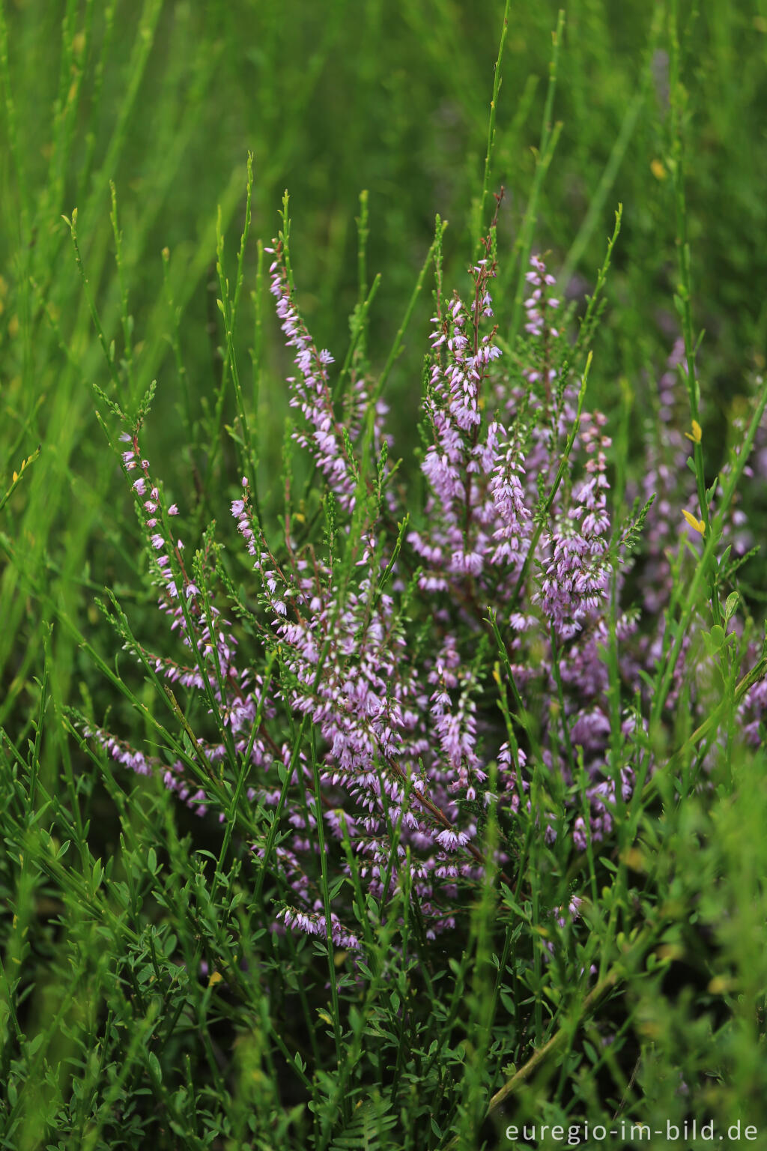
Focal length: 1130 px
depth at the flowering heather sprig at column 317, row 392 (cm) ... 37.9
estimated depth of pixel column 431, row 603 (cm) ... 42.3
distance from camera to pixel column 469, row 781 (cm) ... 35.5
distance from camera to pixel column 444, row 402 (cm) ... 36.3
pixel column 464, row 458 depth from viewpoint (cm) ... 37.5
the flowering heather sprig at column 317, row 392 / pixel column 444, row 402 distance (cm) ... 4.5
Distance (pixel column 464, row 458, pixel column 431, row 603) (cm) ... 7.0
